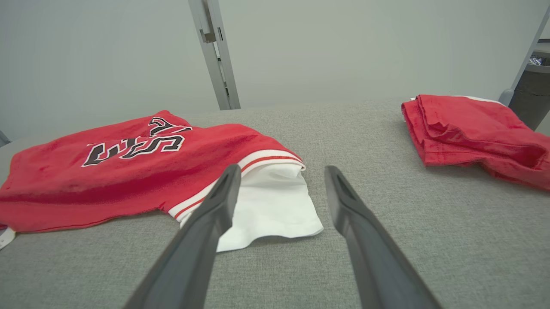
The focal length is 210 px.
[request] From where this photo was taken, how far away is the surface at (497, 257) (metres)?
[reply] ~0.159 metres.
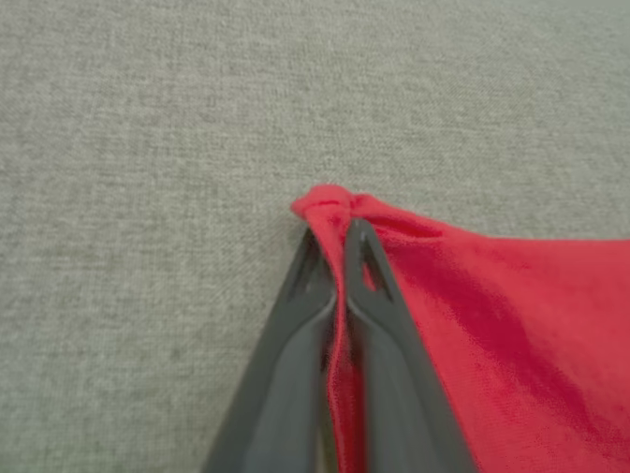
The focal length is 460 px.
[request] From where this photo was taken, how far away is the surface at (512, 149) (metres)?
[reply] ~0.137 metres.
